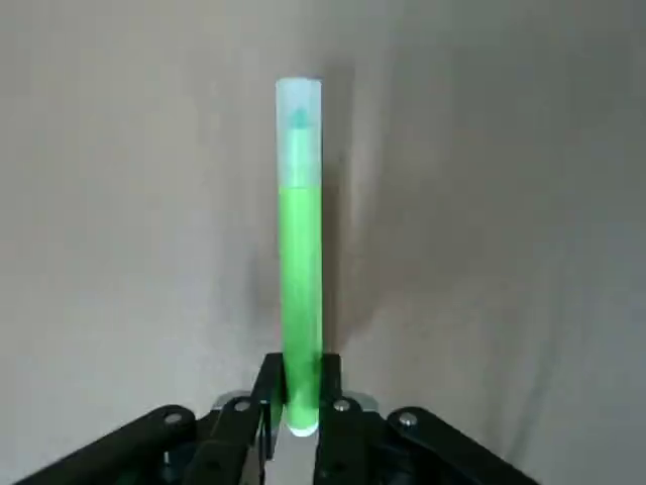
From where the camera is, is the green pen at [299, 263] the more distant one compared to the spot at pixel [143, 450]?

Yes

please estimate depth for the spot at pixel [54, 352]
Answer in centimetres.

21.0 cm

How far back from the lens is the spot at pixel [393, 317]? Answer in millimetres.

186 mm

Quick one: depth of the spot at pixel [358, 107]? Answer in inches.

6.8 in

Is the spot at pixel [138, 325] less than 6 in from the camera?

No

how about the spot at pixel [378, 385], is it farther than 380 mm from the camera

No

